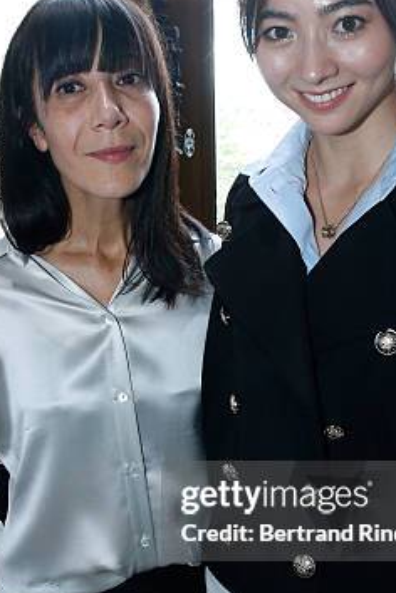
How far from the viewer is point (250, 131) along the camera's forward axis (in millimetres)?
1911

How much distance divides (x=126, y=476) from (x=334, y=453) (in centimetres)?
28

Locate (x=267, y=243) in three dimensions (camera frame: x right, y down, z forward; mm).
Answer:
(74, -56, 918)

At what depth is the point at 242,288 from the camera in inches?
36.0

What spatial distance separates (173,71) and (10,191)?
0.78 meters

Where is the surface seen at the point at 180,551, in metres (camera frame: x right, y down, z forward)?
(-0.02, 0.32, 1.05)

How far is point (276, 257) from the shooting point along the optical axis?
900 mm

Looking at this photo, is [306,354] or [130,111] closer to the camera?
[306,354]

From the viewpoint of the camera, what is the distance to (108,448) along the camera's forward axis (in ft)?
3.32

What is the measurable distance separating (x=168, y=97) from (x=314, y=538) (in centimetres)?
57

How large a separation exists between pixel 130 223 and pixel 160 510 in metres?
0.36

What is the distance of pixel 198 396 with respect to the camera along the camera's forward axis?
3.42 feet

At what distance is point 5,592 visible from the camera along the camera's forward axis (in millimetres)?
1020

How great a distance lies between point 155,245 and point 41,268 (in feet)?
0.46

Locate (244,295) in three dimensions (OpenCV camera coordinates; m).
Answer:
(0.05, 0.00, 0.91)

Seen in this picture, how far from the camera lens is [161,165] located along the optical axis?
3.60 feet

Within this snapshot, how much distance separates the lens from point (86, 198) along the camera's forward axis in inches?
41.9

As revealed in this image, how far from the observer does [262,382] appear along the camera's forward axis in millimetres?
893

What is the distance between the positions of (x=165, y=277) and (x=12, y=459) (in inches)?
11.2
